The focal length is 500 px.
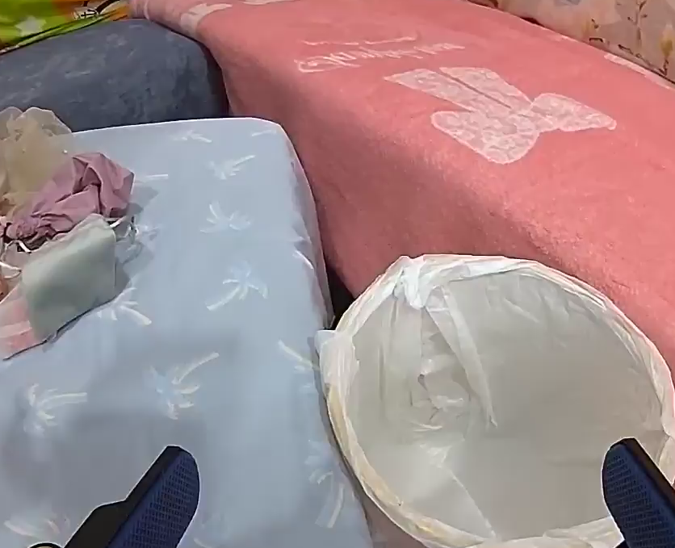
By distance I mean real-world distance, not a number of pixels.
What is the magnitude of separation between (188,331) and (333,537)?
17.0cm

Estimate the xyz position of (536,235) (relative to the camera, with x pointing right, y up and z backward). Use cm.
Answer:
(16.5, 3.4, -39.5)

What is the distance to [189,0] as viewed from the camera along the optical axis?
87.2 cm

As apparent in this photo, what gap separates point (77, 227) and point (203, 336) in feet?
0.431

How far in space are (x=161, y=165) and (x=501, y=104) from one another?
39.4cm

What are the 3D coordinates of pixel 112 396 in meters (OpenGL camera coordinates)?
(-0.144, -0.074, -0.288)

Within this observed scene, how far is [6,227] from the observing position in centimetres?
33.3

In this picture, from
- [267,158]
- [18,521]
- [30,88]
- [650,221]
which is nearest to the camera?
[18,521]

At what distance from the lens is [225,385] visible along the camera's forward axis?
0.985ft

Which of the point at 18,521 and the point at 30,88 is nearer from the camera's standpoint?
the point at 18,521

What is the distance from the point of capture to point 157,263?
382 mm

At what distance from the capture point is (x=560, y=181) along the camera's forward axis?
17.42 inches

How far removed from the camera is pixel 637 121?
0.582 metres

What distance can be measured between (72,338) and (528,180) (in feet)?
1.323

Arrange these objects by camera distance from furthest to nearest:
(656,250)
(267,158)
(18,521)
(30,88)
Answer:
(30,88) → (267,158) → (656,250) → (18,521)

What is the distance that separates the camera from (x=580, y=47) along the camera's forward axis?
0.832m

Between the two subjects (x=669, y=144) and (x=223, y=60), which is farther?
(x=223, y=60)

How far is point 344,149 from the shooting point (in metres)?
0.556

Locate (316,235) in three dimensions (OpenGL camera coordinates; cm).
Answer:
(-2.1, 3.8, -49.1)

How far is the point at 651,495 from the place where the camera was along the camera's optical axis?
0.072 m

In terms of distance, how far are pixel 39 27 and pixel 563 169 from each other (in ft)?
3.557

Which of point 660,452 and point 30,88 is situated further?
point 30,88

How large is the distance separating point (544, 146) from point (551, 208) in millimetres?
123
